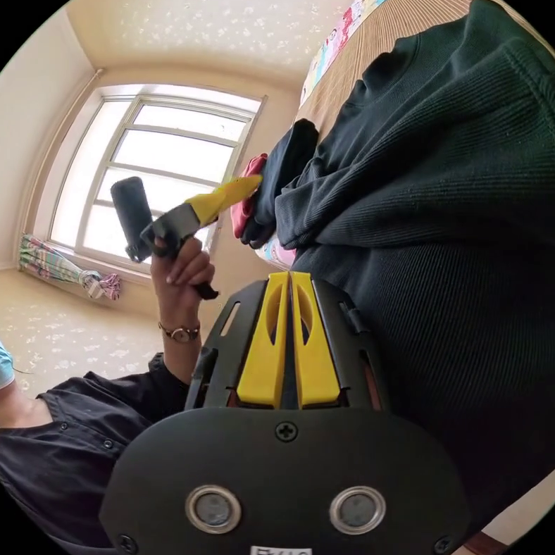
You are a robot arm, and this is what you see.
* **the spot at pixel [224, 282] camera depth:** 151 centimetres
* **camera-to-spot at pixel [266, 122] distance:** 137 centimetres
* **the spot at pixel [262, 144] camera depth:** 139 centimetres
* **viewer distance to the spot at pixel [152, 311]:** 138 centimetres
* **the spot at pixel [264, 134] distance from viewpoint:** 138 centimetres
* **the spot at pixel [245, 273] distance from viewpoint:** 154 centimetres
